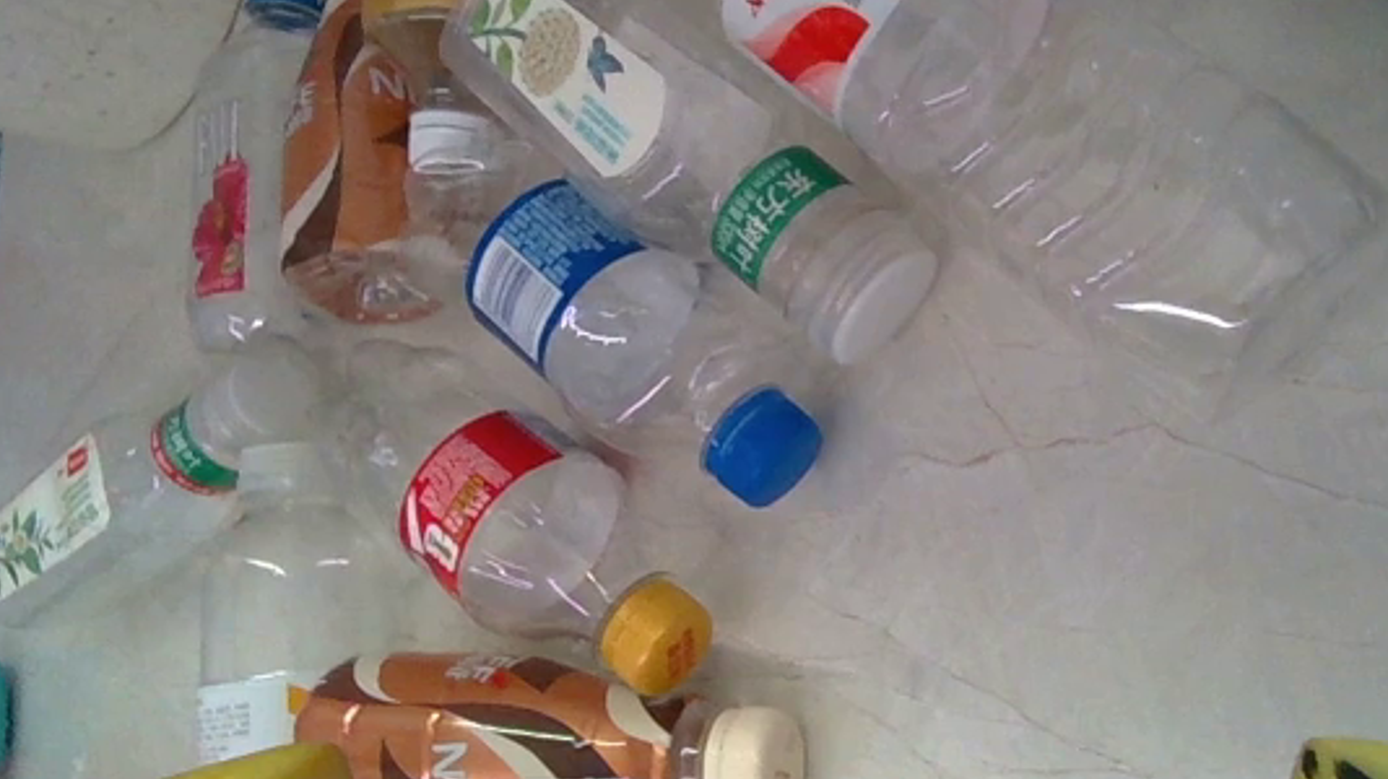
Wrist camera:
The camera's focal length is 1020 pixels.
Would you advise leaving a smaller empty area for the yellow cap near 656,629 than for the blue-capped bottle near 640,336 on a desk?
yes
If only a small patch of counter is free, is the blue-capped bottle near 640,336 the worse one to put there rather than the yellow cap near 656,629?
yes
